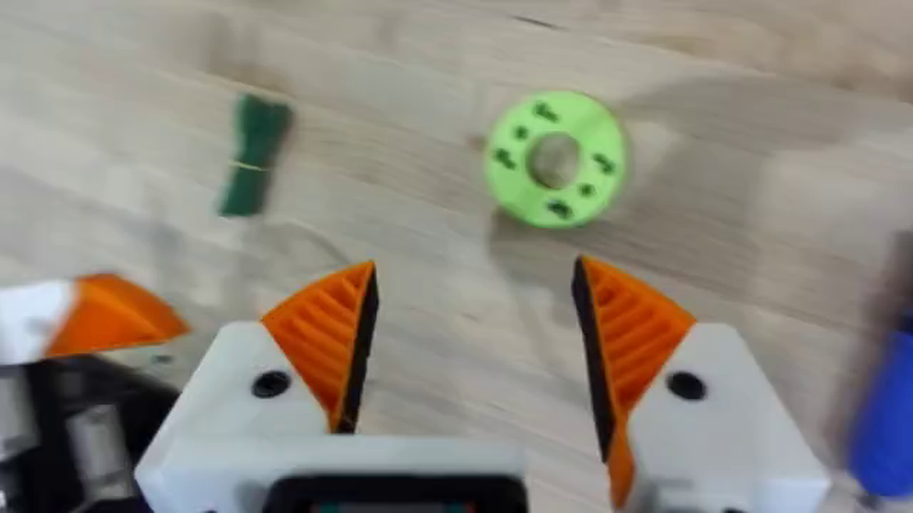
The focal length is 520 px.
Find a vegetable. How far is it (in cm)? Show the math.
Pixel: (256, 154)
Edges: (247, 215), (267, 100)
Span in the image = √((267 - 247)² + (215 - 100)²) = 117 px
Real span ≈ 9.2 cm
Distance from the camera = focal length · real span / span in the image = 520 · 9.2 / 117 = 40.9 cm
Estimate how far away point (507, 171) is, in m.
0.345
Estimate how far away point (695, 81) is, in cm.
32.2
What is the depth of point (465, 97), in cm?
36.4
